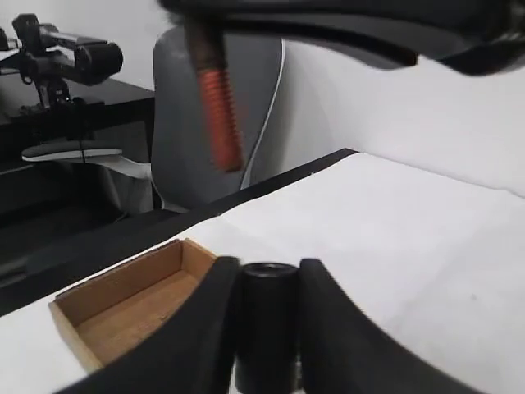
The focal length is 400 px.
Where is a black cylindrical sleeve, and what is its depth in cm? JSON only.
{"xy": [267, 328], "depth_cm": 10.1}
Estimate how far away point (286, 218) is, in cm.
60.2
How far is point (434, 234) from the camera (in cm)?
56.2
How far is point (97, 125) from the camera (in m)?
1.230
